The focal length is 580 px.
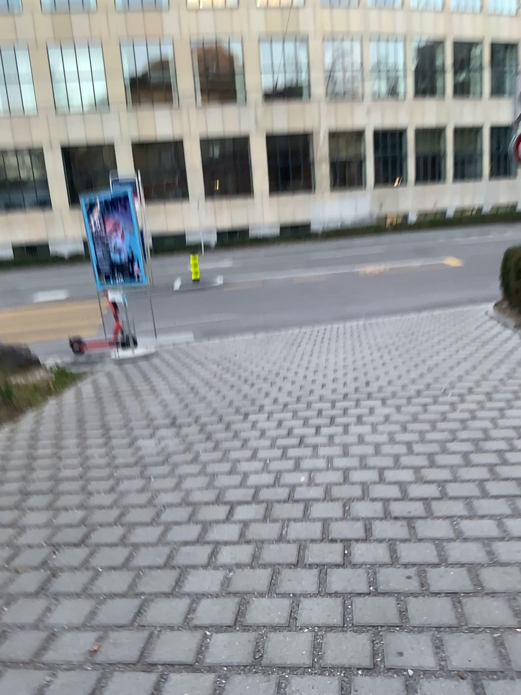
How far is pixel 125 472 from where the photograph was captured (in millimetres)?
3645

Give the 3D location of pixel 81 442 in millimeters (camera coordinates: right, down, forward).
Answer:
(-1313, 757, 4281)

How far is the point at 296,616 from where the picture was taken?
2.11m

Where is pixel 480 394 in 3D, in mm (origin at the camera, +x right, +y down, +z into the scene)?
(1697, 413, 4457)

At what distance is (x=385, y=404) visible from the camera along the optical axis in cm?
446

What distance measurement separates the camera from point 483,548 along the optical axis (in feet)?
8.00

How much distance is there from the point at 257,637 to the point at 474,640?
2.38 feet

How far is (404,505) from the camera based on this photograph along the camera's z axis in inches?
113

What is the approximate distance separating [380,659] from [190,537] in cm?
115

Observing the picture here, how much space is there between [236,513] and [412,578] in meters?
1.00

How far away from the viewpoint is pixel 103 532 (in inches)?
114

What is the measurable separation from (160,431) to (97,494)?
3.51 ft

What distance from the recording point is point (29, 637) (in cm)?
216

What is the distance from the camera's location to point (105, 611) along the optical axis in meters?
2.26

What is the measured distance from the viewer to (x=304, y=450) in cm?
372

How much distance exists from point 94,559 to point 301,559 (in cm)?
94

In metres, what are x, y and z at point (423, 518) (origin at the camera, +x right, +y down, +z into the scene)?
(0.77, 0.84, 2.72)
